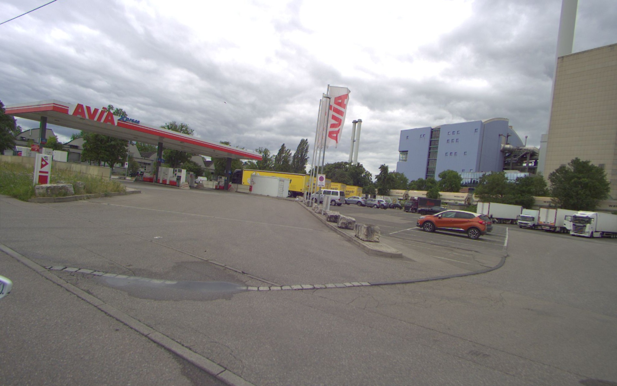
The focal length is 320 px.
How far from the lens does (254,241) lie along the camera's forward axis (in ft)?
28.5

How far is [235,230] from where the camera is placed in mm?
10322

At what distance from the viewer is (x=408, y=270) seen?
23.5ft

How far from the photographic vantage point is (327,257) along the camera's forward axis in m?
7.58

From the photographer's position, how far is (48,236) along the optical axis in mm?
6516

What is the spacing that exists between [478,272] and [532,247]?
13244 mm

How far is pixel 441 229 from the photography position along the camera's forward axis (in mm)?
19876

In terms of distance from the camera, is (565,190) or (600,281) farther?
(565,190)

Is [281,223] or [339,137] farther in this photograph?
[339,137]

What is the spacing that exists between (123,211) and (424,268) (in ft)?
33.5

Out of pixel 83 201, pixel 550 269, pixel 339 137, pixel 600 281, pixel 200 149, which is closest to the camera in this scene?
pixel 600 281

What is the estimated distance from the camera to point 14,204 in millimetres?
10223

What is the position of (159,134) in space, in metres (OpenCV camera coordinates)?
(-14.38, -6.17, 30.40)

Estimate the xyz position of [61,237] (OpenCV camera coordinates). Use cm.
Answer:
(-520, 71, 663)

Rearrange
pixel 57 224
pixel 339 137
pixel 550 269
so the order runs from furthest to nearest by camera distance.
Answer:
1. pixel 339 137
2. pixel 550 269
3. pixel 57 224

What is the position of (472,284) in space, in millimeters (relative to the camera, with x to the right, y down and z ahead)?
(3320, 1629, 6490)

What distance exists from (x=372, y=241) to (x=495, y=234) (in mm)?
17616

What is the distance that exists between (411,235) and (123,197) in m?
15.3

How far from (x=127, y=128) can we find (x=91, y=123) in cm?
353

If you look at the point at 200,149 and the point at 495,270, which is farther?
the point at 200,149

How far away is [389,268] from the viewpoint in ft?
23.4

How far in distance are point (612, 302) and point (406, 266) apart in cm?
410

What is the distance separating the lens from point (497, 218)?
66.4m
